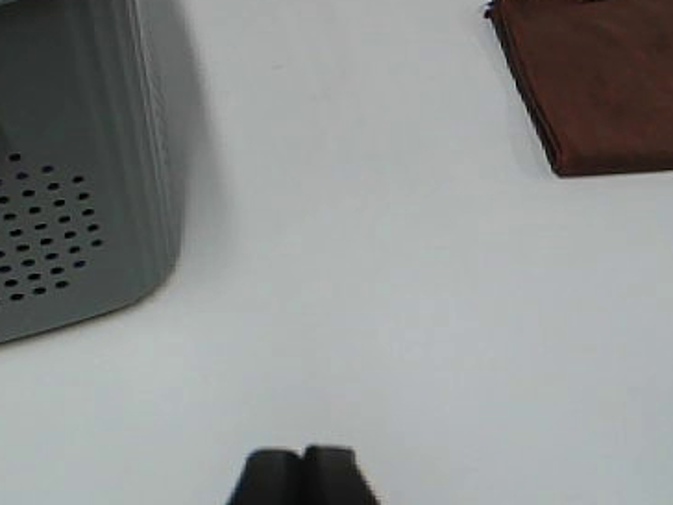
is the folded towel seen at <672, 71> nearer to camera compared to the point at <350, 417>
no

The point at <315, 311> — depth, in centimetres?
45.4 cm, roughly.

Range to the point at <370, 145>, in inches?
About 21.0 in from the camera.

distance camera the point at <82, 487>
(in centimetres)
The camera is 39.0 cm from the point at <82, 487>.

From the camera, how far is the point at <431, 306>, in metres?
Roughly 0.454 m from the viewpoint.

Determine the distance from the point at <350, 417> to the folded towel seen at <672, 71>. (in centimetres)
Best guess: 29.8 cm.

